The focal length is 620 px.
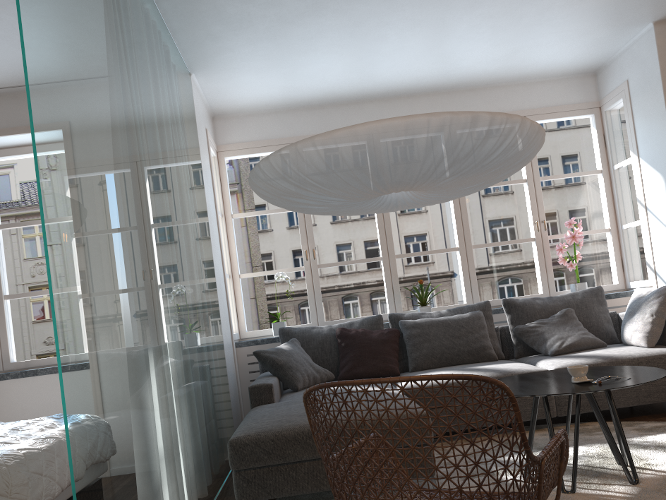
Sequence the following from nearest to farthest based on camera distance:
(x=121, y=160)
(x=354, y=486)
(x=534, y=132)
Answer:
(x=354, y=486) → (x=121, y=160) → (x=534, y=132)

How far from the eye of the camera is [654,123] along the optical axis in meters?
4.89

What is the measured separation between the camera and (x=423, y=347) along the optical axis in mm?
4556

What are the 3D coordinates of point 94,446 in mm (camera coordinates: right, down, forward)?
(-673, 555, 1731)

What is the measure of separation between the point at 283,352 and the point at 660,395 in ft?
8.18

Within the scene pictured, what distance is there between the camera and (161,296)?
2.78 m

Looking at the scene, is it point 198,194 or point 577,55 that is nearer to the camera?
point 198,194

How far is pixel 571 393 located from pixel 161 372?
1.69 m

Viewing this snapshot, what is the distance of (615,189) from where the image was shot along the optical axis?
557 centimetres

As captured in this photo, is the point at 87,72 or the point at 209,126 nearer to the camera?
the point at 87,72

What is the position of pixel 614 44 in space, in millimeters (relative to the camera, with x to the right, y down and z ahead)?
(2259, -1640, 5139)

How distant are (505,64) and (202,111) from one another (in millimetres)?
2496

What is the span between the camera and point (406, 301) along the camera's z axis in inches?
2320

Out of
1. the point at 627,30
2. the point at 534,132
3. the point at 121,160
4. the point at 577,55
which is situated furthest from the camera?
the point at 577,55

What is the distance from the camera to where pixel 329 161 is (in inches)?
103

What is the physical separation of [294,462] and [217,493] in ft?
2.70

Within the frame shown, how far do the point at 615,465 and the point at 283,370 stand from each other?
7.09 ft

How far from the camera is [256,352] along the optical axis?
171 inches

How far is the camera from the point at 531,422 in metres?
2.98

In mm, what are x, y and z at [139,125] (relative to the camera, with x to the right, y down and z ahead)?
(-861, -550, 2833)

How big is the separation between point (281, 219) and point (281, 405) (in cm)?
6003

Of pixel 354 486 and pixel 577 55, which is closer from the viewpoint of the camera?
pixel 354 486

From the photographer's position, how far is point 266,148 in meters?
5.57
